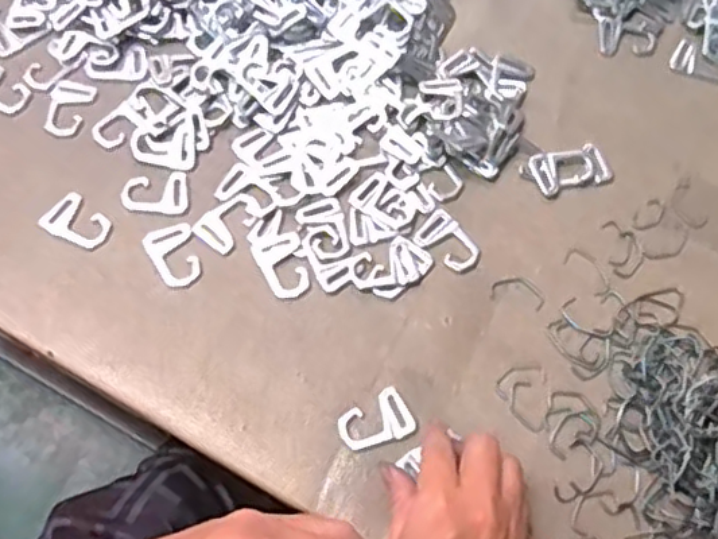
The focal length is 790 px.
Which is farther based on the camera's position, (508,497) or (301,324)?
(301,324)

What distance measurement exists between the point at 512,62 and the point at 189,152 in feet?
0.789

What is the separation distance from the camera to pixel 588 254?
510 mm

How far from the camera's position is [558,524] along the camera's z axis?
0.444m

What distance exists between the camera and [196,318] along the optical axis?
490 millimetres

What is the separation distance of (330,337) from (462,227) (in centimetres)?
11.4

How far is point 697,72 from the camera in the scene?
0.573m

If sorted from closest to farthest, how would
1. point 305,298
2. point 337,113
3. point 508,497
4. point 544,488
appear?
point 508,497 < point 544,488 < point 305,298 < point 337,113

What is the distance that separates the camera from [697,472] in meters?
0.445

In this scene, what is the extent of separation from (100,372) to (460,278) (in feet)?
0.744

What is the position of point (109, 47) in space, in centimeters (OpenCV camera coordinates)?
(-17.8, -15.8, 57.3)

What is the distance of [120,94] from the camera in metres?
0.560

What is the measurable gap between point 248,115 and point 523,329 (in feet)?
0.781

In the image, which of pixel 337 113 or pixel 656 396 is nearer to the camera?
pixel 656 396

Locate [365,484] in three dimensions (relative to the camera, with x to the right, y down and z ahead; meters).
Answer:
(0.004, 0.123, 0.454)

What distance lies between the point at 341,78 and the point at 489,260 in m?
0.167

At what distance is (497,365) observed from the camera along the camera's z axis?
1.573ft

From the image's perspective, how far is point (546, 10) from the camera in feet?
1.961

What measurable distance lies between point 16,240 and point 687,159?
0.451 meters

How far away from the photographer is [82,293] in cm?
50.2

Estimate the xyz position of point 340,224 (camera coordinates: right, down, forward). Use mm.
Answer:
(-12, -30, 518)

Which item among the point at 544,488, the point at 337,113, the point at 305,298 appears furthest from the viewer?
the point at 337,113

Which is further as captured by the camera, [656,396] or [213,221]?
[213,221]
